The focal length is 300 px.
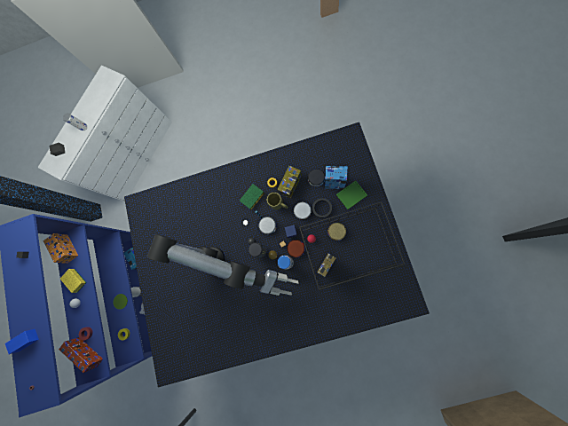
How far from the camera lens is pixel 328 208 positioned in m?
1.49

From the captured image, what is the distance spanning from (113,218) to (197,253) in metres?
1.58

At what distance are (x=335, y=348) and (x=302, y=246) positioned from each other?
1020 millimetres

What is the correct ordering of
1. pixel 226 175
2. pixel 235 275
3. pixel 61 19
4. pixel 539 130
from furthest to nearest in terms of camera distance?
pixel 539 130
pixel 61 19
pixel 226 175
pixel 235 275

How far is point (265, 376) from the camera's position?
2.08m

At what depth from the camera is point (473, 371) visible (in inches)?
76.24

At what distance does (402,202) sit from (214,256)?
1442 millimetres

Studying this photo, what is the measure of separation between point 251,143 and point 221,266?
140.2 centimetres

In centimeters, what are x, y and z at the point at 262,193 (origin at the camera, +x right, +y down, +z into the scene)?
(-10.9, -10.0, 151.5)

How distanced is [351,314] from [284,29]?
2.34 metres

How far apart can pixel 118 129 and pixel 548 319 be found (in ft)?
10.14

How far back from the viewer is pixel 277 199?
5.010ft

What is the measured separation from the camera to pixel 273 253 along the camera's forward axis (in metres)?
1.45

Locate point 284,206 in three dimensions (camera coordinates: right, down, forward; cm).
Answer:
(0.2, -3.2, 144.7)

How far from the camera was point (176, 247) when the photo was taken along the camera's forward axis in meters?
1.20

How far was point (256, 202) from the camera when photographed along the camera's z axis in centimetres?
153.9

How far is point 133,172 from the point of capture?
2359 mm

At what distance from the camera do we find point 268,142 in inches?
93.74

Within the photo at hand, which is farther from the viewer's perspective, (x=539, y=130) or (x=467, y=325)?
(x=539, y=130)

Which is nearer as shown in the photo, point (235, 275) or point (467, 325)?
point (235, 275)

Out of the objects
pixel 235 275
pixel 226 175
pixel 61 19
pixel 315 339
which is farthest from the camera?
pixel 61 19

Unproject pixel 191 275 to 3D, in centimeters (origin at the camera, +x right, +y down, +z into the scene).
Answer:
(-46.7, 31.5, 151.5)
